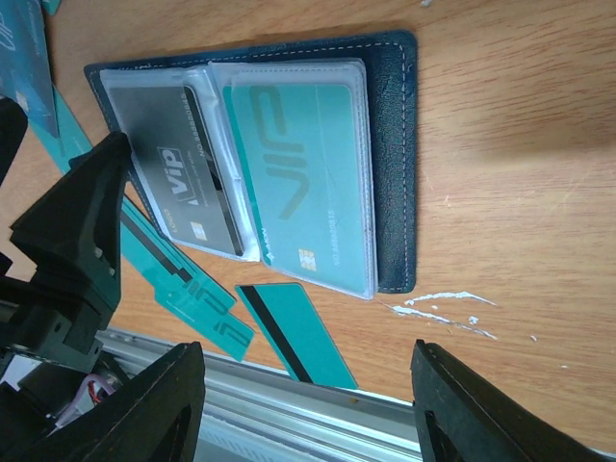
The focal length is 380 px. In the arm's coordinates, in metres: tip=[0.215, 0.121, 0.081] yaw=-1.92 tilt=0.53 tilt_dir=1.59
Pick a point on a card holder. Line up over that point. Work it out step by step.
Card holder: pixel (388, 53)
Spot straight below the gripper: (394, 223)
Error right in the picture ≈ -0.010 m
Error up in the picture ≈ 0.059 m
Picture right, in the arm's axes = (cos(yaw), sin(yaw)) = (cos(-1.92), sin(-1.92)) = (-0.342, -0.940)
Picture up, in the arm's axes = (-sin(yaw), cos(yaw)) = (0.940, -0.342)
Move = error right · picture right + error up · picture up = -0.010 · (-0.342, -0.940) + 0.059 · (0.940, -0.342) = (0.059, -0.011) m
Target = tip + move = (0.215, 0.121) + (0.059, -0.011) = (0.274, 0.110) m
Length of the move = √(0.059² + (-0.011)²) = 0.060 m
Already lined up (within 0.02 m)? 0.060 ≥ 0.02, so no
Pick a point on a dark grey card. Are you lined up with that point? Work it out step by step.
Dark grey card: pixel (176, 168)
Spot straight below the gripper: (394, 223)
Error right in the picture ≈ -0.104 m
Error up in the picture ≈ 0.002 m
Picture right, in the arm's axes = (cos(yaw), sin(yaw)) = (cos(-1.92), sin(-1.92)) = (-0.342, -0.940)
Picture up, in the arm's axes = (-sin(yaw), cos(yaw)) = (0.940, -0.342)
Move = error right · picture right + error up · picture up = -0.104 · (-0.342, -0.940) + 0.002 · (0.940, -0.342) = (0.037, 0.097) m
Target = tip + move = (0.215, 0.121) + (0.037, 0.097) = (0.252, 0.218) m
Length of the move = √(0.037² + 0.097²) = 0.104 m
Lined up (within 0.02 m)? 0.104 ≥ 0.02, so no
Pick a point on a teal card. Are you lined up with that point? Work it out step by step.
Teal card: pixel (295, 137)
Spot straight below the gripper: (394, 223)
Error right in the picture ≈ -0.038 m
Error up in the picture ≈ 0.030 m
Picture right, in the arm's axes = (cos(yaw), sin(yaw)) = (cos(-1.92), sin(-1.92)) = (-0.342, -0.940)
Picture up, in the arm's axes = (-sin(yaw), cos(yaw)) = (0.940, -0.342)
Move = error right · picture right + error up · picture up = -0.038 · (-0.342, -0.940) + 0.030 · (0.940, -0.342) = (0.041, 0.025) m
Target = tip + move = (0.215, 0.121) + (0.041, 0.025) = (0.256, 0.146) m
Length of the move = √(0.041² + 0.025²) = 0.048 m
Lined up (within 0.02 m)? 0.048 ≥ 0.02, so no
